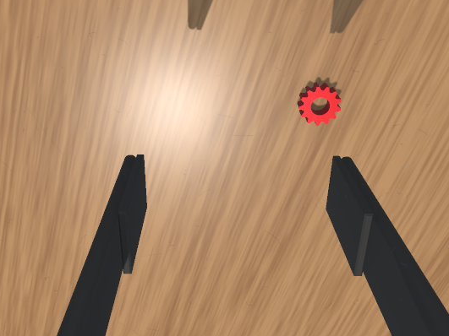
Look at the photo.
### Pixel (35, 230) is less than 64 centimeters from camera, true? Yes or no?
Yes

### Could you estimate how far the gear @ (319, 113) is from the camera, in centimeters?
26.1 centimeters

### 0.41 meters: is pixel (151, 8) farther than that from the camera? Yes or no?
No

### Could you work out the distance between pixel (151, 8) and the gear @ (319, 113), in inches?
4.3 inches

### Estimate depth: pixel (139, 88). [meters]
0.260 meters

